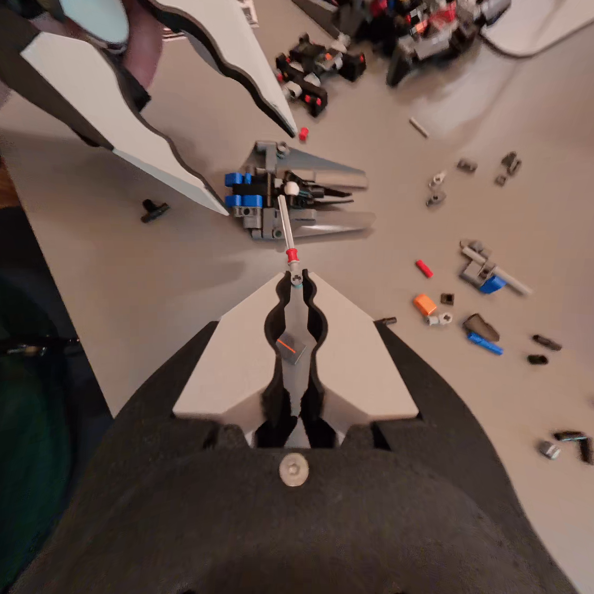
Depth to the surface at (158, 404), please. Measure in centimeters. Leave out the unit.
6.5
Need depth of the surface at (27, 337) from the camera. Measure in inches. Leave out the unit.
7.5
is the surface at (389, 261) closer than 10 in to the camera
yes
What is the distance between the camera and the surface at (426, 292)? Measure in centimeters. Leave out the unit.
19.0
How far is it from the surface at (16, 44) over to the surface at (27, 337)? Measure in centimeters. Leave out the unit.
18.6
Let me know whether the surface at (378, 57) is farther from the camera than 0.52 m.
no
